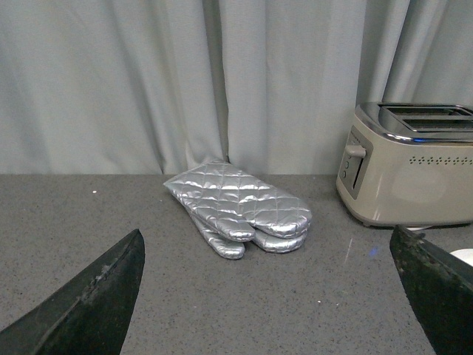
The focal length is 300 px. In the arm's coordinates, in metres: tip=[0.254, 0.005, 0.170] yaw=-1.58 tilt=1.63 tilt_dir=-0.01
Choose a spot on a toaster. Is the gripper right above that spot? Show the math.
Toaster: pixel (404, 174)
Going straight down, the gripper lands: below the picture
Error right in the picture ≈ 0.259 m
Error up in the picture ≈ 0.335 m
Picture right, in the arm's axes = (cos(yaw), sin(yaw)) = (cos(-1.58), sin(-1.58)) = (-0.009, -1.000)
Picture up, in the arm's axes = (-sin(yaw), cos(yaw)) = (1.000, -0.009)
Move = error right × picture right + error up × picture up = 0.259 × (-0.009, -1.000) + 0.335 × (1.000, -0.009) = (0.333, -0.262) m
New position = tip + move = (0.254, 0.005) + (0.333, -0.262) = (0.587, -0.257) m
Length of the move = √(0.333² + (-0.262)²) = 0.424 m
Lined up (within 0.02 m)? 0.424 ≥ 0.02, so no
